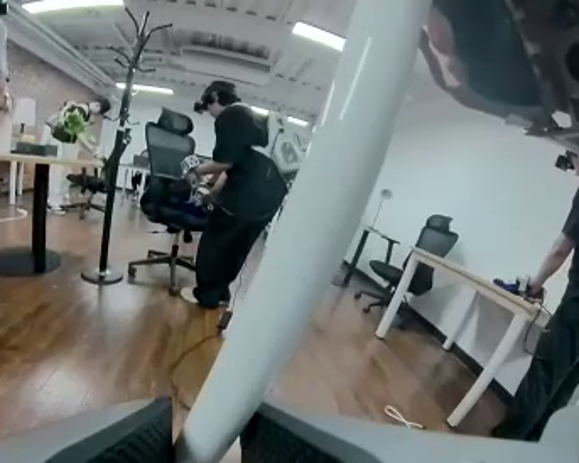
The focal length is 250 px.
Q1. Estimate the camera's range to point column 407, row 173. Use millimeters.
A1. I'd estimate 4136 mm.

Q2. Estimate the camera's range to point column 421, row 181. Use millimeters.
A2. I'd estimate 3873 mm.

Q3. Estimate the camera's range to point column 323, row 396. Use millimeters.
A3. I'd estimate 1115 mm.

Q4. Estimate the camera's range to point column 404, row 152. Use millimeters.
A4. I'd estimate 4277 mm.

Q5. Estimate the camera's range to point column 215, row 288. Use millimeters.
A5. I'd estimate 1521 mm.

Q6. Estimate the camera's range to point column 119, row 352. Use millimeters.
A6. I'd estimate 838 mm.

